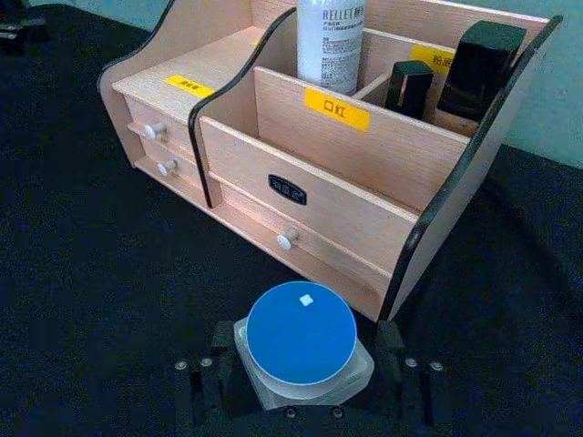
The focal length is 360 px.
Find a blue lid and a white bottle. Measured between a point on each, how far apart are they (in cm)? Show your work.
Blue lid: at (301, 323), depth ≈ 17.4 cm
White bottle: at (331, 25), depth ≈ 22.1 cm
Difference across the image ≈ 17.2 cm
Depth difference = 22.1 - 17.4 = 4.7 cm
Total distance = √(difference across the image² + depth difference²) = √(17.2² + 4.7²) = 17.8 cm
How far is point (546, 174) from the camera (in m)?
0.328
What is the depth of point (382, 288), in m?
0.230
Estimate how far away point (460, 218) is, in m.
0.295
